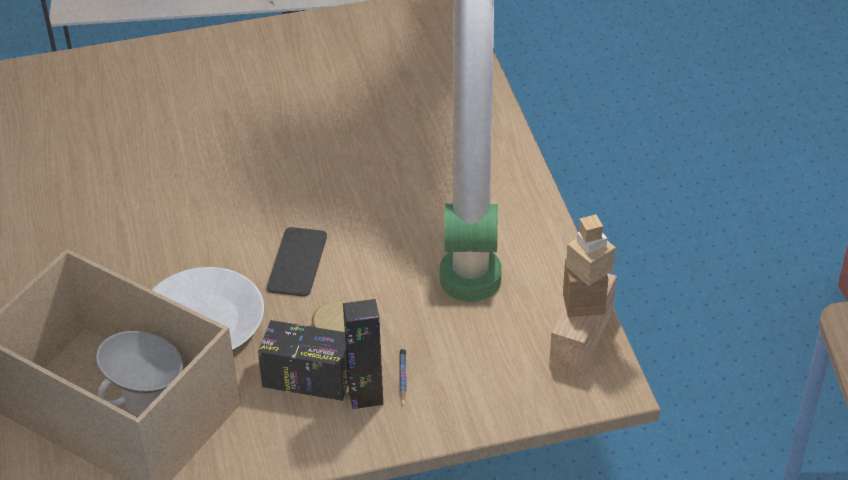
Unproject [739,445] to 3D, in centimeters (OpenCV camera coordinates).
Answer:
(60.5, 39.4, 309.4)

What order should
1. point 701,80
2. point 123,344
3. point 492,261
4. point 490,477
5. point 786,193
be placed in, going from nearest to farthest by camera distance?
point 123,344
point 492,261
point 490,477
point 786,193
point 701,80

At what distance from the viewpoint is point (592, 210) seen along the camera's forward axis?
11.674 feet

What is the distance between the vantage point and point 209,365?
7.414ft

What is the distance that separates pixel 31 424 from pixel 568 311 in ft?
2.632

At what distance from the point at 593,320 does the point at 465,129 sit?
1.119 feet

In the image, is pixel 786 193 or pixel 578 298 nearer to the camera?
pixel 578 298

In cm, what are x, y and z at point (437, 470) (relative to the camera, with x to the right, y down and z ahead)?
(2.6, 43.7, 306.0)

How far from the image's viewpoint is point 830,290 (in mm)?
3378

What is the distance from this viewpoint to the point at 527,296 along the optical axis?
99.83 inches

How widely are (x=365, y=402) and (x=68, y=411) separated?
0.428 m

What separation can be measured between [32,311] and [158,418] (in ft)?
0.991

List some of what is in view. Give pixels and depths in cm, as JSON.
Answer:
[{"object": "bowl", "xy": [139, 361], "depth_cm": 231.6}, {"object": "block", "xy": [579, 336], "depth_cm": 237.1}]

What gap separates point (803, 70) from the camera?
3.894 meters

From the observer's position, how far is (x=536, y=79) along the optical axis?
152.84 inches

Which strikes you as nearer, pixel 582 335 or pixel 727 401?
pixel 582 335

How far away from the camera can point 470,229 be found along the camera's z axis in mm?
2441

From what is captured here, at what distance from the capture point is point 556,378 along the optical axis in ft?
7.927
